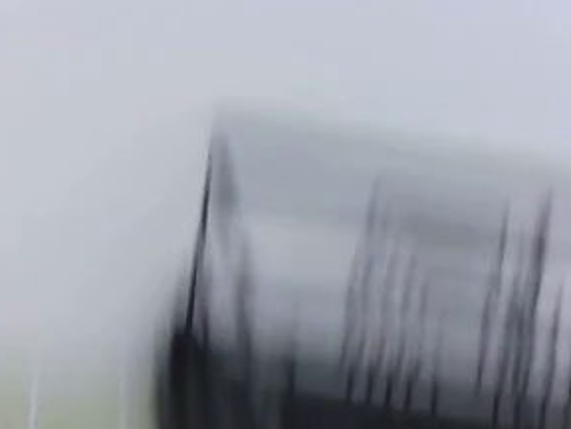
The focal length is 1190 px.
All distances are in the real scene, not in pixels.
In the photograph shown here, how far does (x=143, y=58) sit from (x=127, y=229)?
11.1 centimetres

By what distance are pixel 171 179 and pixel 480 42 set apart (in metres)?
0.205

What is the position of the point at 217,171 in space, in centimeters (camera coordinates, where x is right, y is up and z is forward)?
(-4.2, 2.6, 74.1)

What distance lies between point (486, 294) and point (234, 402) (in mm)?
193

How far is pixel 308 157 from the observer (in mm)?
746

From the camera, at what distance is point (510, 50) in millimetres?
737

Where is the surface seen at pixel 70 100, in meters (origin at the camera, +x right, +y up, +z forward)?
(-0.129, 0.069, 0.710)

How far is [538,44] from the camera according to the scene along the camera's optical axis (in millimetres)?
737

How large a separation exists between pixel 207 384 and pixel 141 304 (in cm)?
9.2

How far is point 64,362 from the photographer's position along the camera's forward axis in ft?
2.463

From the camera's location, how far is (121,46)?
701 millimetres

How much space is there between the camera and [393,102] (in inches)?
29.12

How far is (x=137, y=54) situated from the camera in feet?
2.311

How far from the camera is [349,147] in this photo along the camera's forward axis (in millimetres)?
747

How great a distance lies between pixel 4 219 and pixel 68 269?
0.169 feet

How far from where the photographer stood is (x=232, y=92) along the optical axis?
723 millimetres

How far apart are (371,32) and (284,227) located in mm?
134

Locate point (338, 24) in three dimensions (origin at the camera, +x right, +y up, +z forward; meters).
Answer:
(0.031, 0.113, 0.714)
